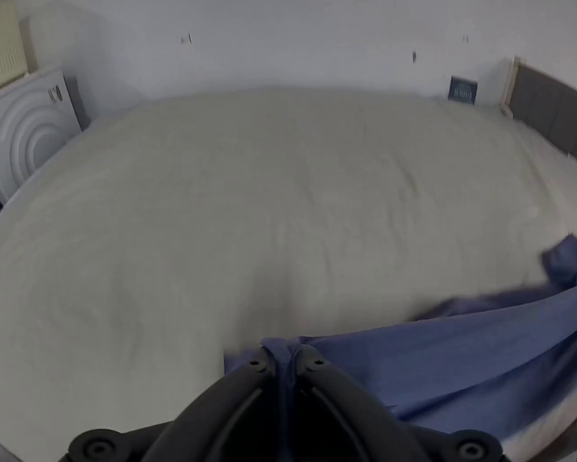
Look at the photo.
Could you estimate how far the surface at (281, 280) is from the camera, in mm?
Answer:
269 mm.
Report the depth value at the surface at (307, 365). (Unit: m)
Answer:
0.084 m.
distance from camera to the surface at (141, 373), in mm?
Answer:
191 mm.
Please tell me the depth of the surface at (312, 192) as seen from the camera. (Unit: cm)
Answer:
37.4 cm.
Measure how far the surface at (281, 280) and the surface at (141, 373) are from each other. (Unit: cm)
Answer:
17.5 cm.
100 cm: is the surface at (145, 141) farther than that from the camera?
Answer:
No.
